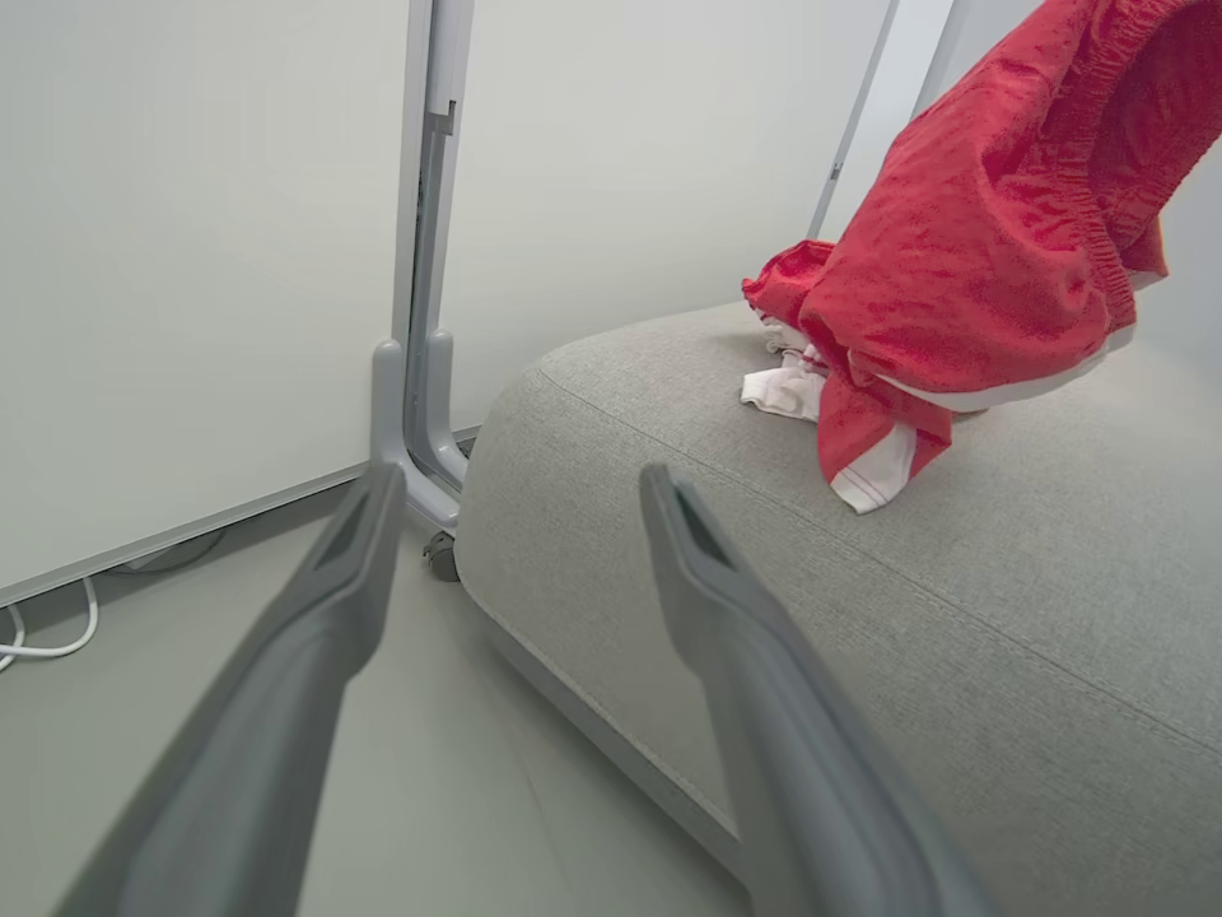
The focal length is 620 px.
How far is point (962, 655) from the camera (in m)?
0.30
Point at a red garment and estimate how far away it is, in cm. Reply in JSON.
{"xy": [988, 242], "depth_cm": 26.7}
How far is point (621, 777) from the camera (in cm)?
56.7
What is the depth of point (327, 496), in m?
0.86
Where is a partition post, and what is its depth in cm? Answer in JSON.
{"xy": [423, 319], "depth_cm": 76.4}
